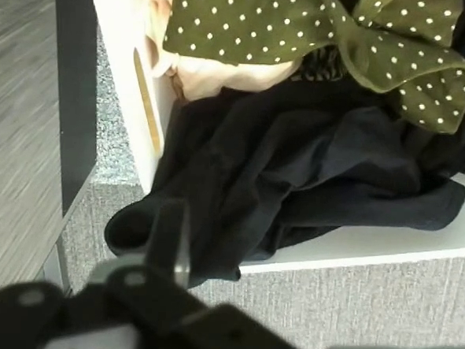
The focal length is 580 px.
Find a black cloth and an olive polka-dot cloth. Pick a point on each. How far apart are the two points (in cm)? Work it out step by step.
Black cloth: pixel (287, 166), depth ≈ 44.6 cm
Olive polka-dot cloth: pixel (267, 6), depth ≈ 39.9 cm
Gap across the image ≈ 11.4 cm
Depth gap = 44.6 − 39.9 = 4.7 cm
Straight-line distance = √(gap across the image² + depth gap²) = √(11.4² + 4.7²) = 12.3 cm
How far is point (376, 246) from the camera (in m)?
0.52
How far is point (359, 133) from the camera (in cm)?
44.1
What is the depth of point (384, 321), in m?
1.54
